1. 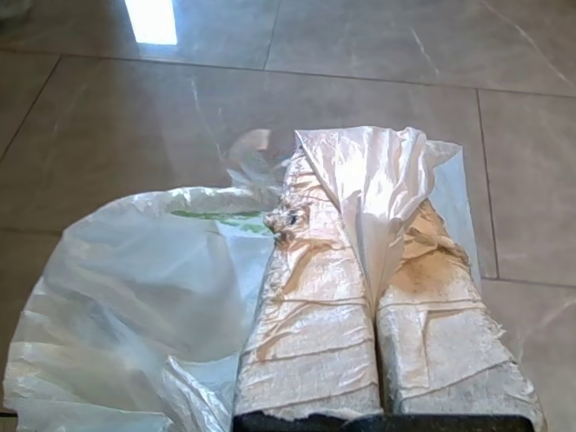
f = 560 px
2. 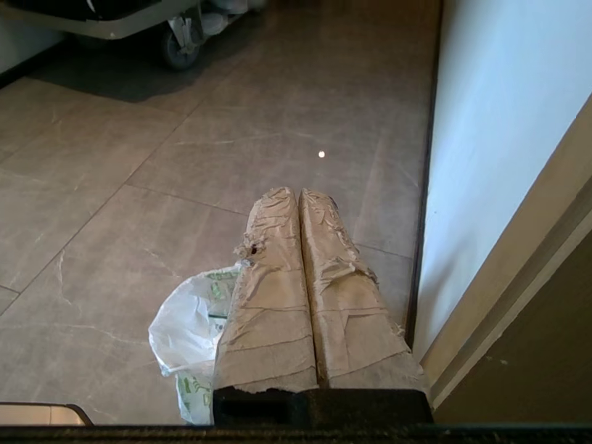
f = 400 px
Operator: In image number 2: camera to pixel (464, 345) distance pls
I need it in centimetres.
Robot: 46.6
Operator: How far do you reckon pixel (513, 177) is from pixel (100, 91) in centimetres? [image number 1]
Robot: 77.1
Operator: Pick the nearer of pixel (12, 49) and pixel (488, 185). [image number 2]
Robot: pixel (488, 185)
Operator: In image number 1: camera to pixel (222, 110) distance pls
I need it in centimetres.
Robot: 103.7
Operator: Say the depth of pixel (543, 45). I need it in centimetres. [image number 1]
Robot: 114.7
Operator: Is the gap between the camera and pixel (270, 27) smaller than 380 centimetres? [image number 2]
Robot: Yes
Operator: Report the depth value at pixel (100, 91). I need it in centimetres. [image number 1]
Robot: 107.1
